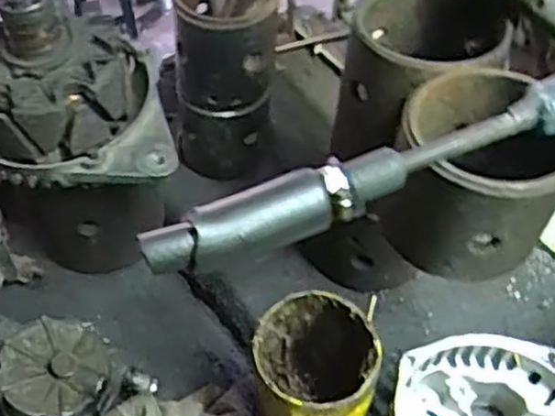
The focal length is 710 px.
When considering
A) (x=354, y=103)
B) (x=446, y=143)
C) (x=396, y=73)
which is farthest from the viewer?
(x=354, y=103)

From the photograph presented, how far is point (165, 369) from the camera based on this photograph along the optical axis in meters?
0.534

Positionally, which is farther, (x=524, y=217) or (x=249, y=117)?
(x=249, y=117)

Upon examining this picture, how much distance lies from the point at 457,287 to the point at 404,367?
0.460 feet

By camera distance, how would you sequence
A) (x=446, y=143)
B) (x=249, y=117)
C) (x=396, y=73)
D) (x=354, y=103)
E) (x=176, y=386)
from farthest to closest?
(x=249, y=117), (x=176, y=386), (x=354, y=103), (x=396, y=73), (x=446, y=143)

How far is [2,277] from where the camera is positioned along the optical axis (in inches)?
21.80

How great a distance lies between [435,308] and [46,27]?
0.359 meters

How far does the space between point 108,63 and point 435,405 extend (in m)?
0.321

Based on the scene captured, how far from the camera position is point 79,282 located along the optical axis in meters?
0.585

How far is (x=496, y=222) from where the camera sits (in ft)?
1.206

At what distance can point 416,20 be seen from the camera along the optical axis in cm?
48.1

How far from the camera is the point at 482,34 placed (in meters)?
0.442

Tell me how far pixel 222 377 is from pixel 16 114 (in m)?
0.241

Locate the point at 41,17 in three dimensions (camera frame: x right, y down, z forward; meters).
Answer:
(-0.140, -0.113, 0.416)

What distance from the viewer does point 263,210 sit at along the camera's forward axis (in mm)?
325

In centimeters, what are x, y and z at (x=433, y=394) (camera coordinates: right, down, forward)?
(10.8, 13.1, 51.2)

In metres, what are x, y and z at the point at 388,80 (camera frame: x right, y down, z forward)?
(0.062, -0.072, 0.419)

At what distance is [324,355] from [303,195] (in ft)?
0.684

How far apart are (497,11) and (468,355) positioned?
0.220 metres

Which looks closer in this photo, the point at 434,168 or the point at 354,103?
the point at 434,168

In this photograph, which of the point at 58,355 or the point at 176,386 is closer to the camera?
the point at 58,355

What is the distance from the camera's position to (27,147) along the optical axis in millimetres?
455

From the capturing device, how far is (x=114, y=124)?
1.624 feet
